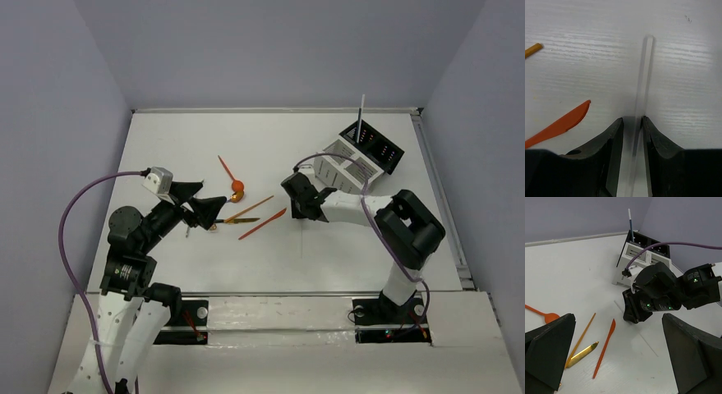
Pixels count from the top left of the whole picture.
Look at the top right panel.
Input: Quick sanity check: is the orange knife located at (555, 128) closer than 5.5cm to the end effector tips?
(a) No
(b) Yes
Output: (a) No
